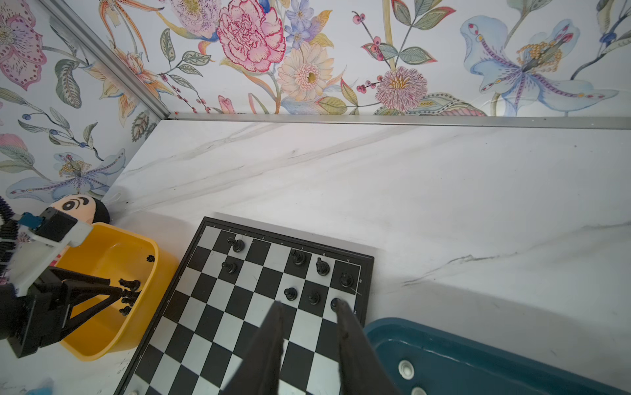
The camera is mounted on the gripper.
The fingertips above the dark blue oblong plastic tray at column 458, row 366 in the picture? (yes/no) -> Yes.
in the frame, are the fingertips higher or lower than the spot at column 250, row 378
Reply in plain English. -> The fingertips are higher in the frame.
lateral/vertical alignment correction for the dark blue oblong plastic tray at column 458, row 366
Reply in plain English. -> You'd go 16.5 centimetres right and 18.0 centimetres down.
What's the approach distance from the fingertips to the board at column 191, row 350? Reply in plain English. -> 12.0 centimetres or so.
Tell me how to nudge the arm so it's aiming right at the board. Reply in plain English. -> Move the gripper 15.9 centimetres left and 24.3 centimetres down.
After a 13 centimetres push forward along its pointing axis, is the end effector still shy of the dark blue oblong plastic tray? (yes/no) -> no
